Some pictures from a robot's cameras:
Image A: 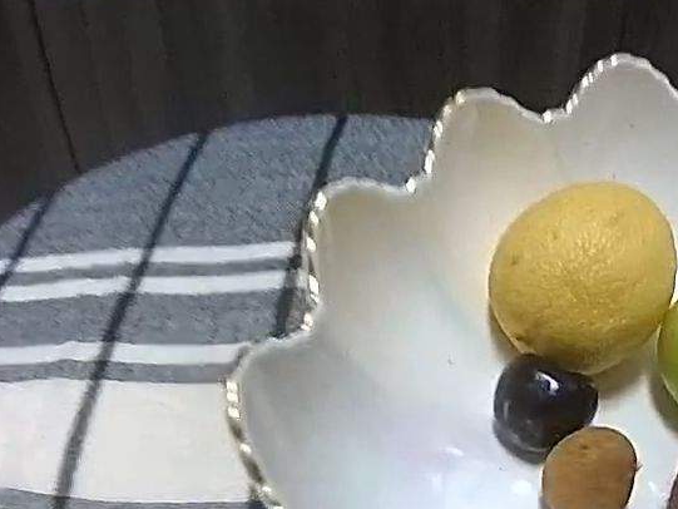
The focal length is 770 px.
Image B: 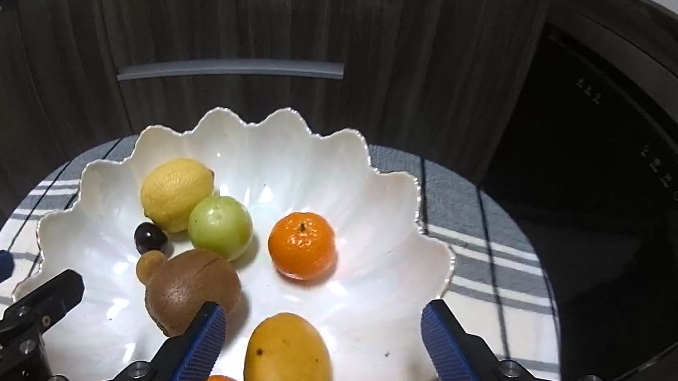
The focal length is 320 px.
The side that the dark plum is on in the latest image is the left.
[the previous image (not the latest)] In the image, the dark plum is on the right.
